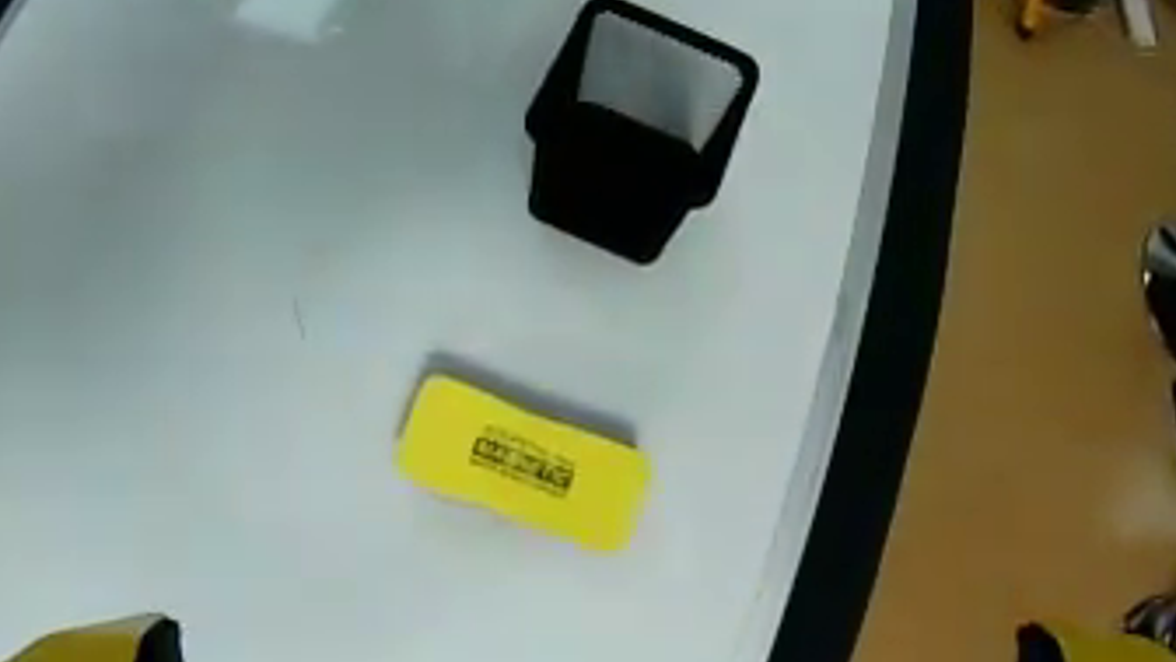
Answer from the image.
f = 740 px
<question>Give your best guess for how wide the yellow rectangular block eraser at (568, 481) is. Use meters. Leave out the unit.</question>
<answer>0.046</answer>
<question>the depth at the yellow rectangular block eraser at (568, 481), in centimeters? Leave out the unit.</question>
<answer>31.8</answer>
